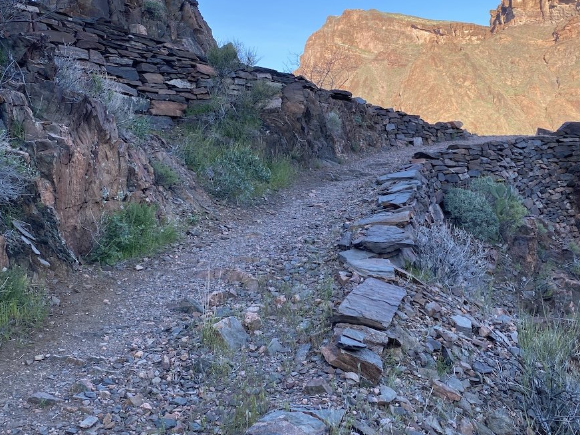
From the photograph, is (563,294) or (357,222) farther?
(563,294)

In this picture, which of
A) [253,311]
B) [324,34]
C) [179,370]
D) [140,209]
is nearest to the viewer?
[179,370]

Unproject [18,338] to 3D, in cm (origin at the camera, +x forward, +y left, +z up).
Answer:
(364, 186, -82)

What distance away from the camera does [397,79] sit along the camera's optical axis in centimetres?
5516

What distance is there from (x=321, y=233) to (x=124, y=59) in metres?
5.55

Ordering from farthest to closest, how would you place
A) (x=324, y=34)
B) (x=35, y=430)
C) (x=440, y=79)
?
(x=324, y=34), (x=440, y=79), (x=35, y=430)

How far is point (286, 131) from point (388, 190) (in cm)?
367

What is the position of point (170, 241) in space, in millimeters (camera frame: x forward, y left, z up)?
(6142, 1409, -270)

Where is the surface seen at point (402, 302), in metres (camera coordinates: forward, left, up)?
(4.26, -0.93, -0.70)

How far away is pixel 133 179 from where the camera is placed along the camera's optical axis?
20.6ft

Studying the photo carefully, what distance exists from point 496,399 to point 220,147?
668 centimetres

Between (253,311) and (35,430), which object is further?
(253,311)

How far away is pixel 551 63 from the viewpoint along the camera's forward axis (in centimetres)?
5189

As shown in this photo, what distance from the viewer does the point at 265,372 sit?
3466 millimetres

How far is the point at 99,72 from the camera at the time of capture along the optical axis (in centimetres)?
885

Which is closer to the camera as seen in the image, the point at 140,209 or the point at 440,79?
the point at 140,209

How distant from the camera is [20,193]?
453 cm

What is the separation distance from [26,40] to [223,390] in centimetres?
505

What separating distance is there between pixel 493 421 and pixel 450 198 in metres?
5.63

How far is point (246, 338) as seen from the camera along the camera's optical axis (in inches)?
153

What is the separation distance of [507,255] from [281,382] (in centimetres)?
616

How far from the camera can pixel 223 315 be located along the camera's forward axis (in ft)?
13.7

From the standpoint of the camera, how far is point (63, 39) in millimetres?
8880
